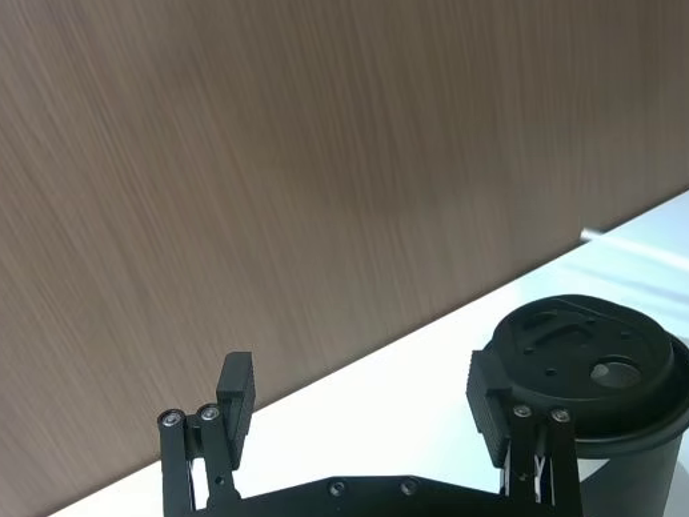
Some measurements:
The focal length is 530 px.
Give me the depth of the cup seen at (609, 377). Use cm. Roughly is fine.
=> Approximately 20 cm.
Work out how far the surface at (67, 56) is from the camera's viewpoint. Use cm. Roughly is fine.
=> 30 cm, roughly.
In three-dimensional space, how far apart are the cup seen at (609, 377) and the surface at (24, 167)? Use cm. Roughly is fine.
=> ~32 cm
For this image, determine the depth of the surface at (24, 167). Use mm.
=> Looks like 305 mm.
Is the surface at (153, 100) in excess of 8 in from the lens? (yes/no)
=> Yes
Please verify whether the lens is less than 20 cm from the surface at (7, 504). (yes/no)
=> No
